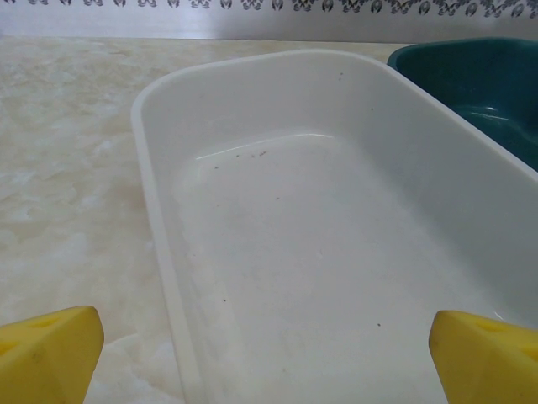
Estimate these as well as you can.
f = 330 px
Q: Would panning the wrist camera slightly right bring the teal bin seen at [484, 79] nearer the image centre?
A: yes
Q: Say someone nudges the teal bin seen at [484, 79] straight away from the middle of the picture. Would it slide right or left?
A: right
